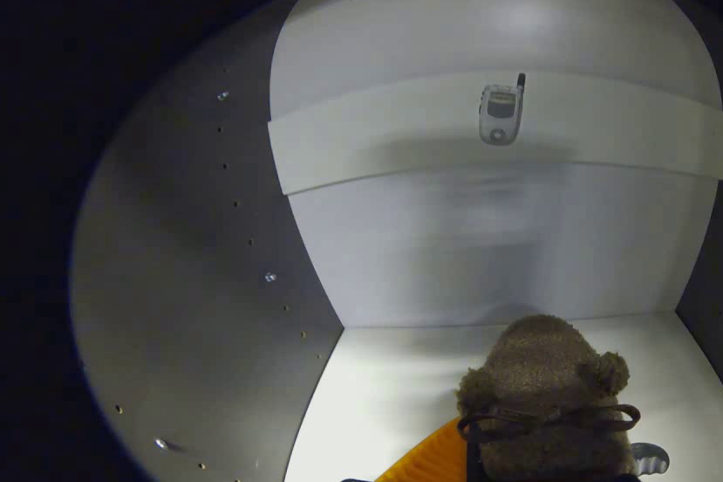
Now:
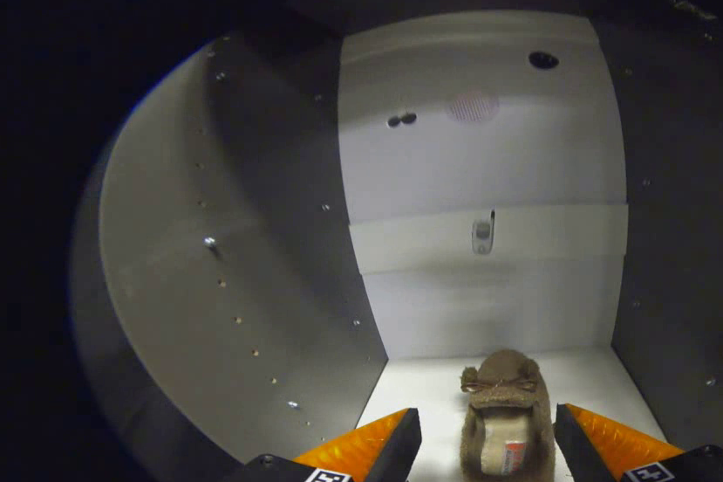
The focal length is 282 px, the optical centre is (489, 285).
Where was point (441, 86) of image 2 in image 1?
out of view
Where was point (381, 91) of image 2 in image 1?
out of view
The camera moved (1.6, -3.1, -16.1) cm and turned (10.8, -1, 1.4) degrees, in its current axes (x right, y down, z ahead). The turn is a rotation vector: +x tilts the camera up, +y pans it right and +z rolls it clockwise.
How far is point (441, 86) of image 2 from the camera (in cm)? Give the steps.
In image 1: out of view, so can't triangulate
Estimated depth ≈ 25.0 cm
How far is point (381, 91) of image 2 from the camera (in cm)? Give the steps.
In image 1: out of view, so can't triangulate
Estimated depth ≈ 24.6 cm
